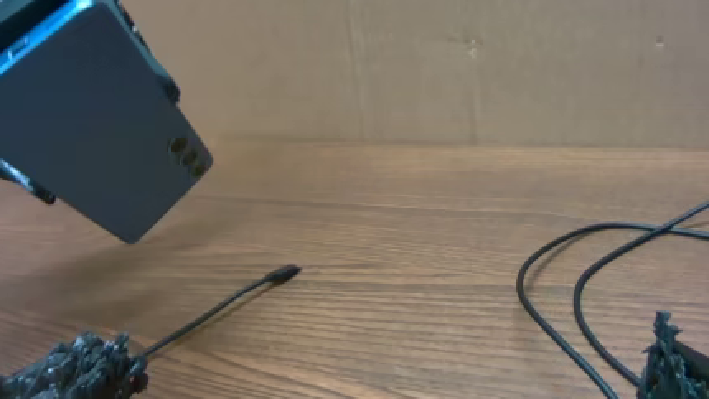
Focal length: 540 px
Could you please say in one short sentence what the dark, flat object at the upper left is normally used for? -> It looks like a phone, which is normally used for calls, messages and taking photos.
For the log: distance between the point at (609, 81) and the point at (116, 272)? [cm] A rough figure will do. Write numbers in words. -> Fifty-three centimetres
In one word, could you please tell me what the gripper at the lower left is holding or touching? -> Cable
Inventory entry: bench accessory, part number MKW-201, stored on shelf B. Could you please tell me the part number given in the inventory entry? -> The part number is MKW-201.
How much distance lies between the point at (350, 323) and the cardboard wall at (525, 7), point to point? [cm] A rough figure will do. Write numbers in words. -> Thirty-eight centimetres
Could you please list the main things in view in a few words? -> Phone-like device, black cables, wooden surface, brown wall, gripper fingers
